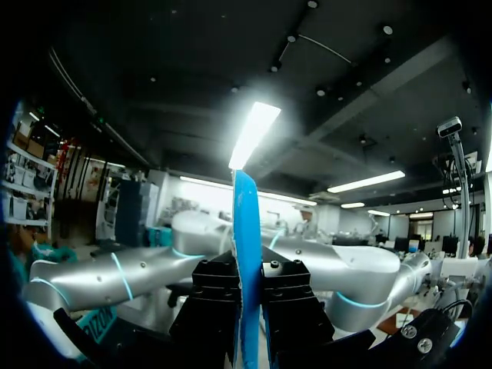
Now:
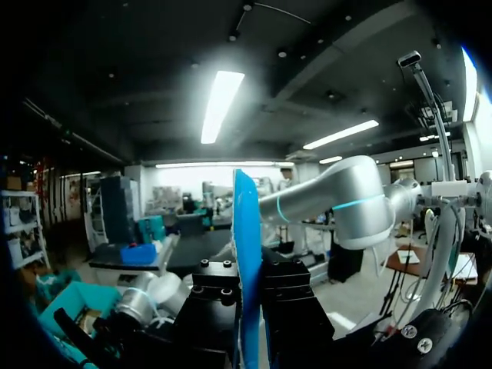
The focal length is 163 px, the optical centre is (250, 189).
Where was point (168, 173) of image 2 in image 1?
[191, 187]
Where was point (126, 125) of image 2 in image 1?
[159, 131]
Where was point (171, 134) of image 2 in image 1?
[201, 151]
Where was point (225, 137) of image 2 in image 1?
[253, 165]
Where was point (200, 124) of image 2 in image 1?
[231, 148]
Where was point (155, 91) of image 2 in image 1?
[193, 106]
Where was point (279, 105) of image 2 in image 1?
[310, 144]
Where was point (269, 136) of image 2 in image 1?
[296, 172]
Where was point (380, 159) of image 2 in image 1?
[401, 209]
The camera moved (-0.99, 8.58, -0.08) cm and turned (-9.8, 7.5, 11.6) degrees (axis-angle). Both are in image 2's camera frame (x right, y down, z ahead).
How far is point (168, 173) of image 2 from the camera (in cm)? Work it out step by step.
In image 1: (191, 187)
Lens distortion: too large to triangulate
Estimated depth ≈ 523.4 cm
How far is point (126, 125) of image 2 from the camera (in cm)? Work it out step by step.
In image 1: (159, 131)
Lens distortion: too large to triangulate
Estimated depth ≈ 302.8 cm
